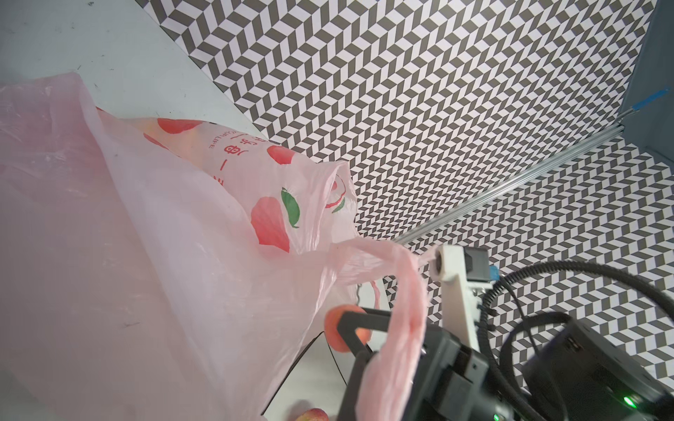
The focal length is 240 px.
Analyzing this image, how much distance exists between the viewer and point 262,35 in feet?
1.464

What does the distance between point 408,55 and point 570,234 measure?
71.7 cm

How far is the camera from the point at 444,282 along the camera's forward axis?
0.744 ft

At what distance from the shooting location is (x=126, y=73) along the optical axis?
12.41 inches

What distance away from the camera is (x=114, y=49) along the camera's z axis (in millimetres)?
317

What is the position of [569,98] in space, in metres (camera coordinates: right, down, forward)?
(0.608, -0.333, 0.666)

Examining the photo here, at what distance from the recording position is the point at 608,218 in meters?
0.713

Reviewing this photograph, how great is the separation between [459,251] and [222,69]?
541 millimetres

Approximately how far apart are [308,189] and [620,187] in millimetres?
1008

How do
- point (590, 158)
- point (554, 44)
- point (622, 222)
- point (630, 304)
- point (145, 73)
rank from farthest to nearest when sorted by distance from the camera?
point (590, 158)
point (622, 222)
point (630, 304)
point (554, 44)
point (145, 73)

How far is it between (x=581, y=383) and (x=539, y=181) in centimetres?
90.5

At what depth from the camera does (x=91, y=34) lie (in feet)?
0.973

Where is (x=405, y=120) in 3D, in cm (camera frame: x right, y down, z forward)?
(13.8, -25.3, 62.3)

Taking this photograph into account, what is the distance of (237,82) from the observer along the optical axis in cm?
49.3

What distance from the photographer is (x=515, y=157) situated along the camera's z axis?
80.2cm

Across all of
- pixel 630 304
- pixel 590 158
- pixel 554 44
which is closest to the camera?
pixel 554 44

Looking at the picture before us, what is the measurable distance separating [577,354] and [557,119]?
805mm

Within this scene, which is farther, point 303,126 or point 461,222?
point 461,222

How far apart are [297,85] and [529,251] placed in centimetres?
84.3

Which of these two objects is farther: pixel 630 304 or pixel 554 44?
pixel 630 304

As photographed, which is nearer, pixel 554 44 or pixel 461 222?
pixel 554 44

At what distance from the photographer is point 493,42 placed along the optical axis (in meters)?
0.521

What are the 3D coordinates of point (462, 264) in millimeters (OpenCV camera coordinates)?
(100, 36, 217)
